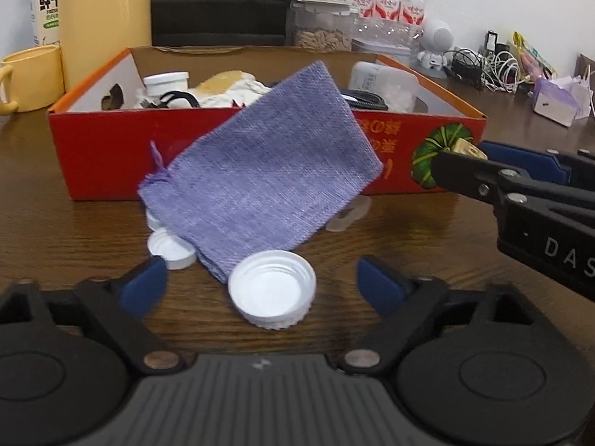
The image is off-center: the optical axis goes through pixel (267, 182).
Where is the purple drawstring pouch located with respect to the camera? Answer as x, y, z in m, with axes x right, y up, z backward.

(-0.003, -0.006, -0.223)

Give the white round lid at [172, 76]'s coordinates in the camera frame, in m, with axes x right, y up, z backward.

(-0.079, 0.086, -0.284)

